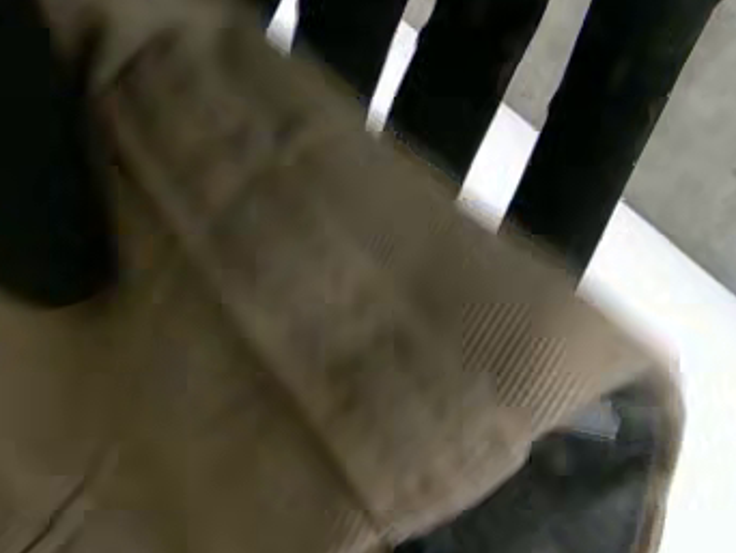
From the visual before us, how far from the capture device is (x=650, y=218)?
1.903 feet

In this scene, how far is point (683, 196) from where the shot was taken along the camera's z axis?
1.867 feet

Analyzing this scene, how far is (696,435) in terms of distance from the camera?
33.9 centimetres

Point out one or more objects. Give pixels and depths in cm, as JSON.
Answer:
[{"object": "waistband", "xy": [364, 293], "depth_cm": 9.5}]

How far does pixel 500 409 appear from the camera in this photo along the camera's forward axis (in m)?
0.090

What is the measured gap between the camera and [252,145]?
10.0 cm
